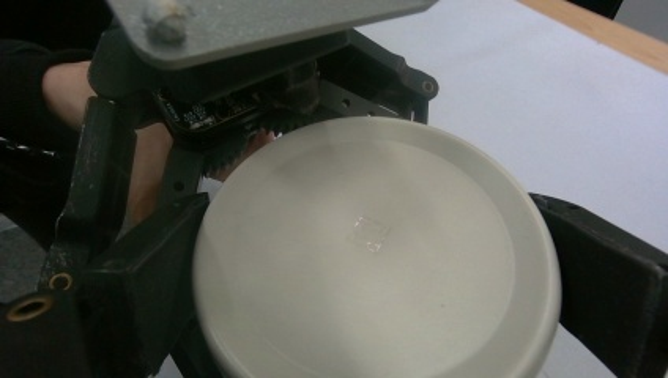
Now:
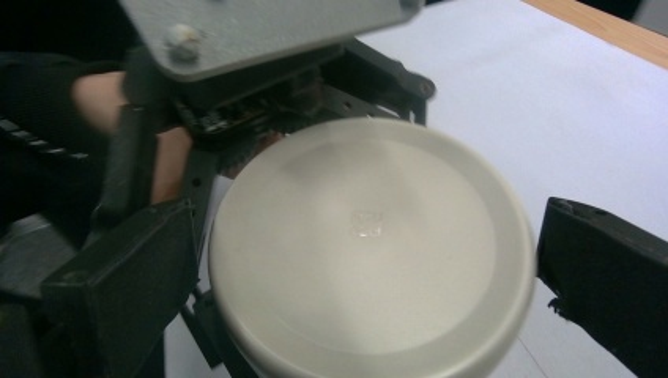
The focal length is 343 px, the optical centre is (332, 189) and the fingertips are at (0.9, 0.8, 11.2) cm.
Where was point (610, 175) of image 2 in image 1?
[604, 174]
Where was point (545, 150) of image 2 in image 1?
[540, 148]
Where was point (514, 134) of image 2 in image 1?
[509, 132]
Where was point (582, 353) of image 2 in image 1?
[587, 366]
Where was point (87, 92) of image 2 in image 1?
[57, 83]
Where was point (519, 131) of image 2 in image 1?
[514, 129]
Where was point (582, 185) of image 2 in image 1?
[577, 184]
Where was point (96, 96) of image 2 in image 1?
[66, 88]
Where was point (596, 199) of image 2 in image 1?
[591, 198]
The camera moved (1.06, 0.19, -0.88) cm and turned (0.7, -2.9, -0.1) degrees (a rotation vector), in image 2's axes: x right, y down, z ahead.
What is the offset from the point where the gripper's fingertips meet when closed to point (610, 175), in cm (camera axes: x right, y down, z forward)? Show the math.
In image 1: (604, 174)
Lens distortion: small
Corrected for the turn = (604, 174) rotated by (-0.7, 2.9, 0.1) degrees = (633, 178)
Parallax in x = 633 − 610 = 23 px
Pixels from centre = 633 − 332 = 301 px
Depth = (focal length × move right − pixels from centre × move ahead) ÷ parallax = (343 × 1.06 − 301 × (-0.88)) ÷ 23 = (363.58 − (-264.88)) ÷ 23 = 628.46 ÷ 23 = 27.3 cm
Right of the camera ≈ 22.4 cm
Down from the camera ≈ -1.2 cm
Offset = (right, down, depth) − fingertips = (22.4, -1.2, 27.3) − (0.9, 0.8, 11.2) = (21.5, -2.0, 16.1) cm
Is that point where the fingertips would close? no
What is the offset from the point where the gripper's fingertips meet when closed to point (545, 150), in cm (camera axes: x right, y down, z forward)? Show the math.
In image 1: (540, 148)
Lens distortion: small
Corrected for the turn = (540, 148) rotated by (-0.7, 2.9, 0.1) degrees = (564, 151)
Parallax in x = 564 − 545 = 19 px
Pixels from centre = 564 − 332 = 232 px
Depth = (focal length × move right − pixels from centre × move ahead) ÷ parallax = (343 × 1.06 − 232 × (-0.88)) ÷ 19 = (363.58 − (-204.16)) ÷ 19 = 567.74 ÷ 19 = 29.9 cm
Right of the camera ≈ 18.8 cm
Down from the camera ≈ -3.5 cm
Offset = (right, down, depth) − fingertips = (18.8, -3.5, 29.9) − (0.9, 0.8, 11.2) = (17.9, -4.3, 18.7) cm
Is that point where the fingertips would close? no
